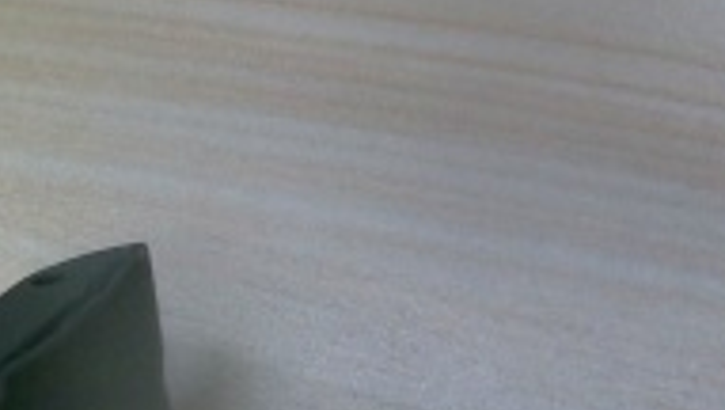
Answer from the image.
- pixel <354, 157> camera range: 11.7 cm
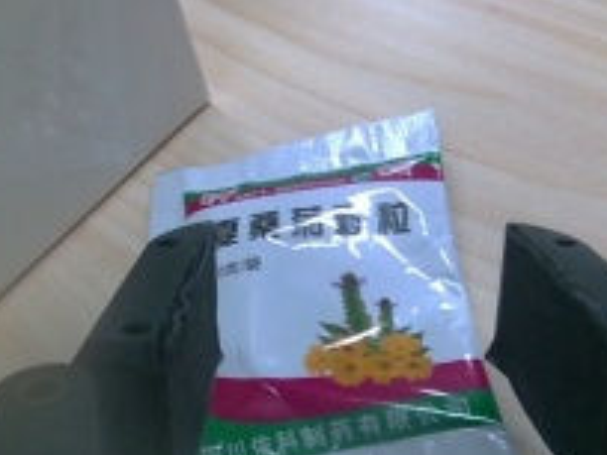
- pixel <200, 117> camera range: 17.2 cm
